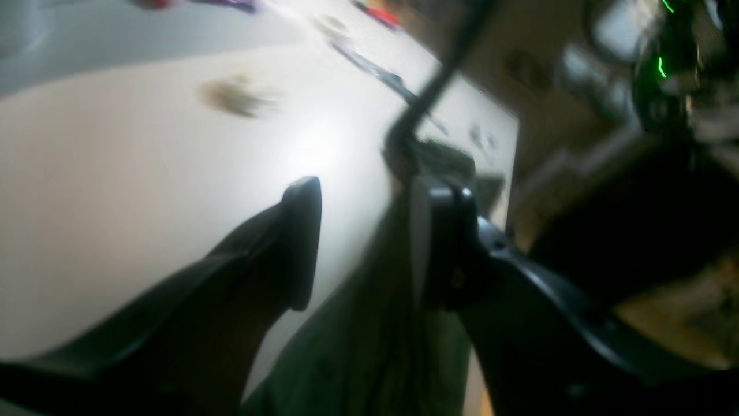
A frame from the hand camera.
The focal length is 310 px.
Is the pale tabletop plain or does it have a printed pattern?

It looks plain, with just a soft bright glare on it.

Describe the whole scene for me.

Two dark gripper fingers reach in from the bottom over a pale table, with dark green material between and below them. A small tan item and a few other blurry things sit farther back on the table. Off to the right, past the table edge, there's a dim brownish area with dark equipment showing small green lights.

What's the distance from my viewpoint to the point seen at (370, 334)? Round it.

12 inches

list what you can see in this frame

Two dark gripper fingers, a pale tabletop, dark green material between and below the fingers, a small blurry tan item, some blurry items along the table's far edge, and dark equipment with small green lights.

